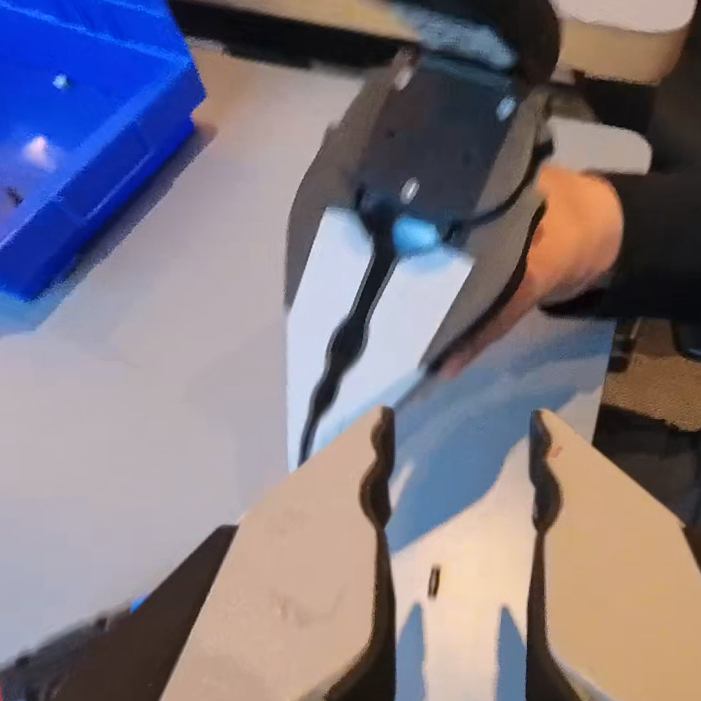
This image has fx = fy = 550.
lens-to-spot at (551, 384) distance - 322 mm.
the spot at (442, 149) observed depth - 209 mm.
sensor-to-spot at (573, 693) distance - 57 mm.
estimated 3D distance, the spot at (56, 417) to the spot at (442, 149) - 282 mm.
